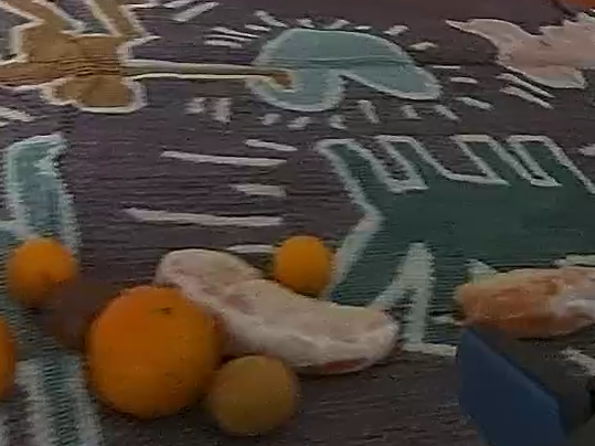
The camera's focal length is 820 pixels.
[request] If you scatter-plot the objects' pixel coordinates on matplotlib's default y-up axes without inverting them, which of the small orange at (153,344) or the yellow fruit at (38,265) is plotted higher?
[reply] the small orange
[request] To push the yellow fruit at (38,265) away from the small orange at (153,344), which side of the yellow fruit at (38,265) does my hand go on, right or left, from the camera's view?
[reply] right
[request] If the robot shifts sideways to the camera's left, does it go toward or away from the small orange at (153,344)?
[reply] toward
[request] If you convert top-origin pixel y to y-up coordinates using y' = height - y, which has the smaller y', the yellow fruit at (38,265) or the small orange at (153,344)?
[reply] the small orange
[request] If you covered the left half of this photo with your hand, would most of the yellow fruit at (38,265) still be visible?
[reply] no
